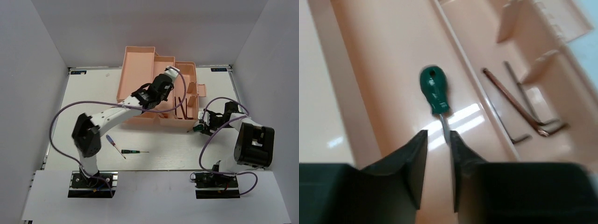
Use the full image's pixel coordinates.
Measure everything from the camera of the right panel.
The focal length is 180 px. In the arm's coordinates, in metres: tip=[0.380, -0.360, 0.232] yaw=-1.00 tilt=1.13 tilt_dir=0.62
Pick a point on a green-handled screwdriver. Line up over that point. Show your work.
Green-handled screwdriver: at (435, 88)
Going straight down, the gripper lands at: (448, 143)
Gap right in the picture ≈ -0.013 m
Gap up in the picture ≈ 0.064 m
Picture right, in the arm's axes = (cos(yaw), sin(yaw)) = (cos(-1.00), sin(-1.00)) = (0.540, -0.841)
Picture up, in the arm's axes = (-sin(yaw), cos(yaw)) = (0.841, 0.540)
Move = gap right × picture right + gap up × picture up = -0.013 × (0.540, -0.841) + 0.064 × (0.841, 0.540) = (0.047, 0.045) m
Target = tip + move = (0.380, -0.360) + (0.047, 0.045) = (0.427, -0.315) m
Distance to move = √(0.047² + 0.045²) = 0.065 m
Already lined up (within 0.02 m)? 0.065 ≥ 0.02, so no
